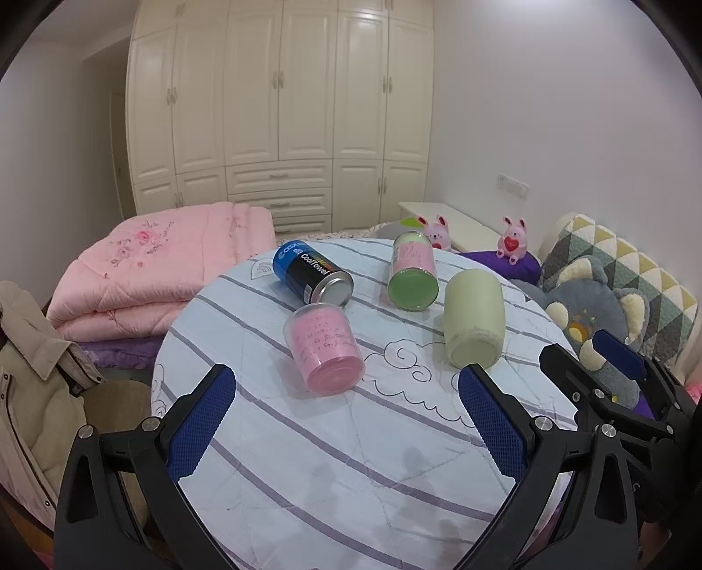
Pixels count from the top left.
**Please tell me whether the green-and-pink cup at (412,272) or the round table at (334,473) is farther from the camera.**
The green-and-pink cup.

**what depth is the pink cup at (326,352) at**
22.1 centimetres.

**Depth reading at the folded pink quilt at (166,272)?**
71.5 centimetres.

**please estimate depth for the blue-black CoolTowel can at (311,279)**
31.9 centimetres.

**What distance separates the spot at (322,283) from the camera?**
31.1 centimetres.

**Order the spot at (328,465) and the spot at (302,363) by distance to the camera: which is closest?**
The spot at (328,465).

